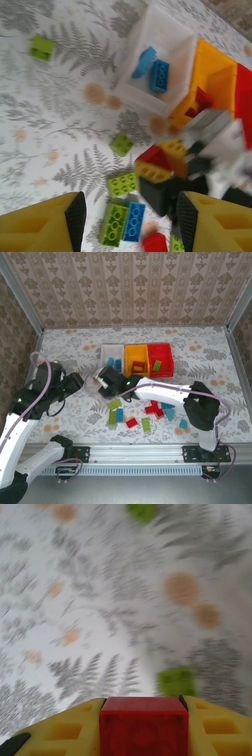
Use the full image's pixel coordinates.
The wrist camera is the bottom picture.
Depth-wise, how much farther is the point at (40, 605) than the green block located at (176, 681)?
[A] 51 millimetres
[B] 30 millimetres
[A] 51 millimetres
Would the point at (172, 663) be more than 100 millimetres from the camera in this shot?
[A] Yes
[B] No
[A] Yes
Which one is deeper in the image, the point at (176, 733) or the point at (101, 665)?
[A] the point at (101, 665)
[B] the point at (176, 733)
[A] the point at (101, 665)
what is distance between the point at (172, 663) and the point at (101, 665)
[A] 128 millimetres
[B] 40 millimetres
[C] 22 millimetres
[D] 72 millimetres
[D] 72 millimetres
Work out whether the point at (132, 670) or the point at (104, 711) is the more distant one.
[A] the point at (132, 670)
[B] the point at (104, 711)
[A] the point at (132, 670)
